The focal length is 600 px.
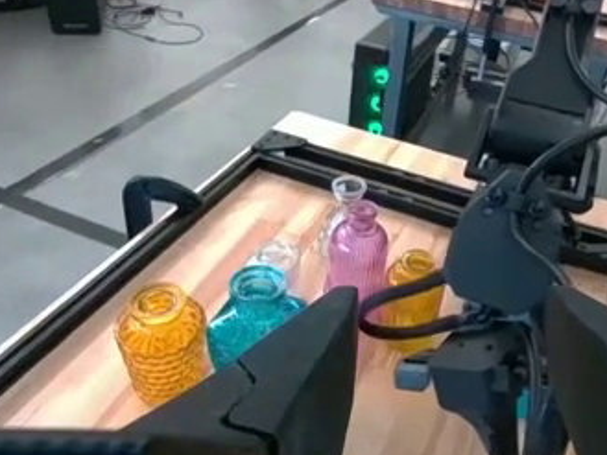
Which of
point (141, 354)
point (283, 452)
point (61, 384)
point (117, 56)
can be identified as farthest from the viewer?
point (117, 56)

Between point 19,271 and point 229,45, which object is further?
point 229,45

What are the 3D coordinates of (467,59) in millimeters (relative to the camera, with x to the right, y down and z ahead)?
(847, -868, 2969)

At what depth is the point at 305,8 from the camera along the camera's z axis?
422.0 cm

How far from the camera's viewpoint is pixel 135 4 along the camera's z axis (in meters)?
4.036

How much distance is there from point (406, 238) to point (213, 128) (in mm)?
2138

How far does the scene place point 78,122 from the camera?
108.90 inches

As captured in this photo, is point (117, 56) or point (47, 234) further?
point (117, 56)

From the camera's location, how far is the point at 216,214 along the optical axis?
2.581ft

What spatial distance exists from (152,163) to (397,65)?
3.743 ft

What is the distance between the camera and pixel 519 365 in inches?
14.15

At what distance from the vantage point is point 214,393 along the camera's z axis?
68mm

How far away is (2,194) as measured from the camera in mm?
2318

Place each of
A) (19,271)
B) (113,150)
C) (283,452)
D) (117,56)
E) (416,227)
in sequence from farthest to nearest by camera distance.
(117,56) > (113,150) > (19,271) > (416,227) > (283,452)

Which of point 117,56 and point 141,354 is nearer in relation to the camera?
point 141,354

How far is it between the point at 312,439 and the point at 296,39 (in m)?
3.849

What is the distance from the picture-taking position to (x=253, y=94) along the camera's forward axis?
3079mm

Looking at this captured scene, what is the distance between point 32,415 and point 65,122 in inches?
95.29

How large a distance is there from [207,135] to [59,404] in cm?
225.0

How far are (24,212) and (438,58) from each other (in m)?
1.930

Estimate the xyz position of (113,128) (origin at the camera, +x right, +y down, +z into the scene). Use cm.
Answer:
(-80.7, -43.6, 275.4)

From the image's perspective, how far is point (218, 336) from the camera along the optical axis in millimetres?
506

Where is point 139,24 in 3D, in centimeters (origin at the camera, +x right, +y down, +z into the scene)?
(-96.3, -122.1, 375.1)
